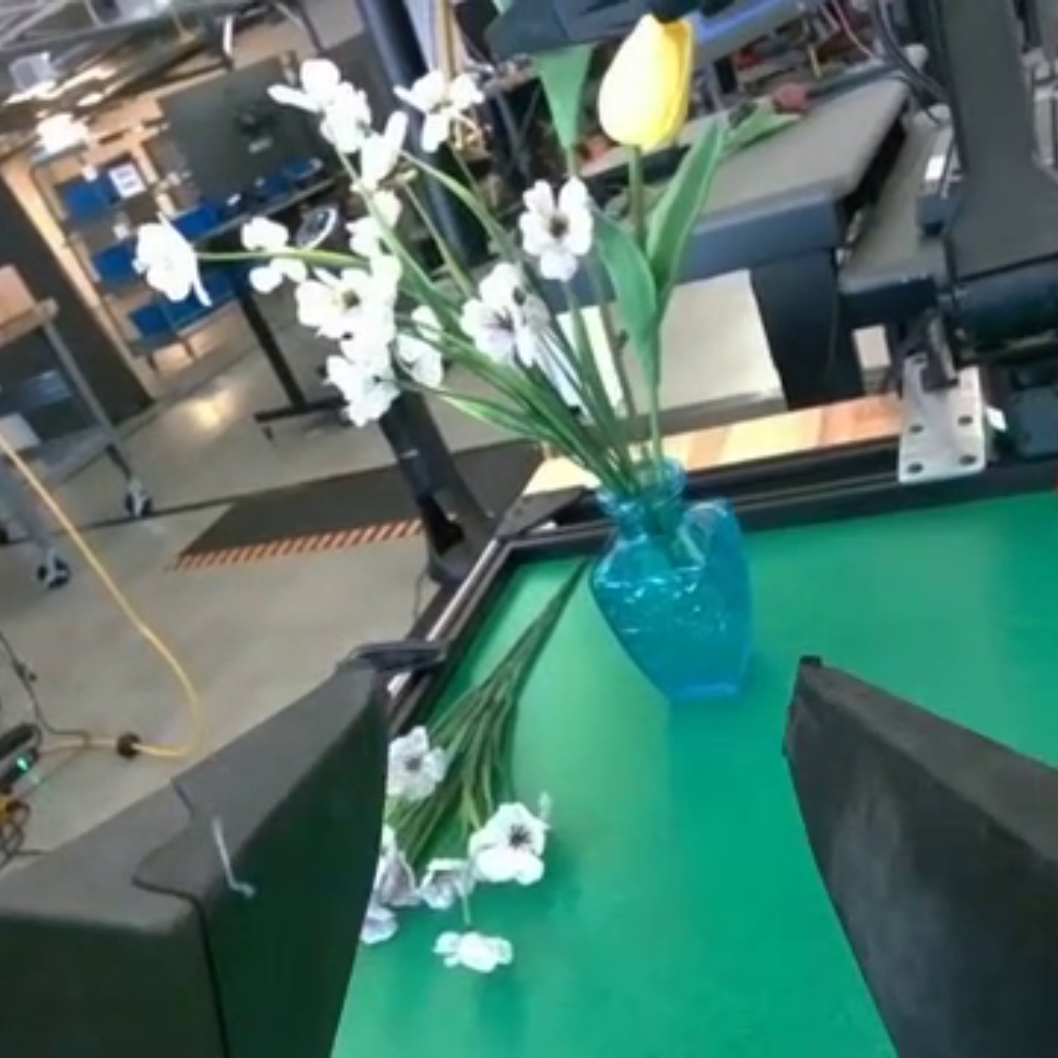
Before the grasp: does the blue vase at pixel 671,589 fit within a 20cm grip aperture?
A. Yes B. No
A
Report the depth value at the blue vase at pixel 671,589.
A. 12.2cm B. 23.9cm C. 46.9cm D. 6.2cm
C
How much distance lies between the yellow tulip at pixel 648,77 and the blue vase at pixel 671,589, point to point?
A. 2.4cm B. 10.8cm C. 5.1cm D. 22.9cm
D
